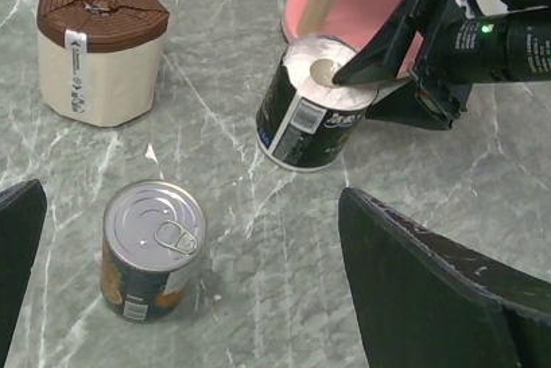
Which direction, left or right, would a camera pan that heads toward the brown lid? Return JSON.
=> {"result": "left"}
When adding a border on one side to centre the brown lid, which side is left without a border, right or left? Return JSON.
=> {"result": "right"}
